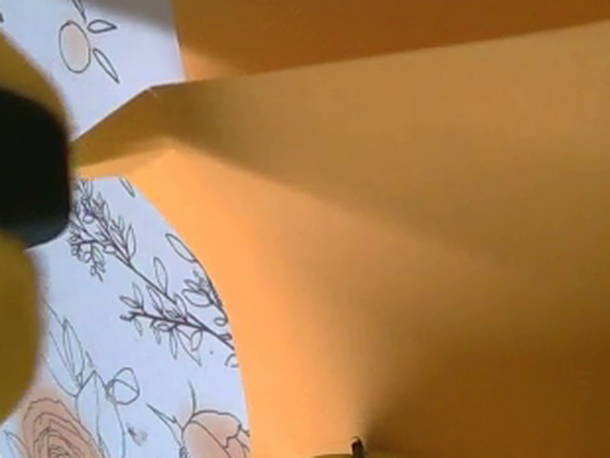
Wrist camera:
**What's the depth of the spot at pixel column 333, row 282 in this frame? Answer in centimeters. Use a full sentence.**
The distance from the camera to the spot at pixel column 333, row 282 is 8.7 centimeters.

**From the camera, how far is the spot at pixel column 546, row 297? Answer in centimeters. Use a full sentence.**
Looking through the camera, the spot at pixel column 546, row 297 is about 6.9 centimeters away.

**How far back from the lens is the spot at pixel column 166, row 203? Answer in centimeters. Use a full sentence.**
From the viewpoint of this photo, the spot at pixel column 166, row 203 is 10.7 centimeters away.

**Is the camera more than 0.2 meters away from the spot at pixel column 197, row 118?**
no

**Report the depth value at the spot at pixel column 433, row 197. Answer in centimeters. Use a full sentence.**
From where the picture was taken, the spot at pixel column 433, row 197 is about 7.4 centimeters away.

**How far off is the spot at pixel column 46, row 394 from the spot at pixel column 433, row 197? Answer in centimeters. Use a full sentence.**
The distance from the spot at pixel column 433, row 197 to the spot at pixel column 46, row 394 is 11.0 centimeters.

